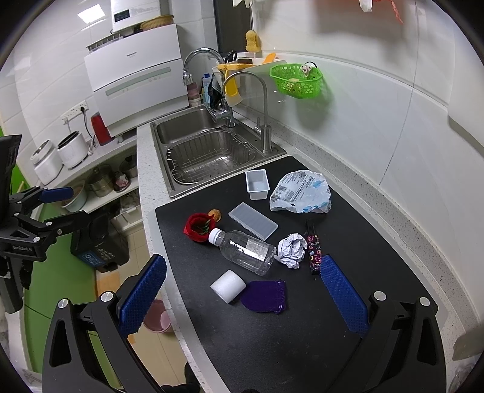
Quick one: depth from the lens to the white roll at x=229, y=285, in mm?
287 mm

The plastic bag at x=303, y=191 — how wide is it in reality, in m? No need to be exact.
0.13 m

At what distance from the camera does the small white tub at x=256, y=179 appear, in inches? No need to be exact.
20 in

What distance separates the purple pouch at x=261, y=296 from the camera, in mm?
292 mm

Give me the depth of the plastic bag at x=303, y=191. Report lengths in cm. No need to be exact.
42 cm

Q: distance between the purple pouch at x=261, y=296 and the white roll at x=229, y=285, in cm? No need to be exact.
6 cm

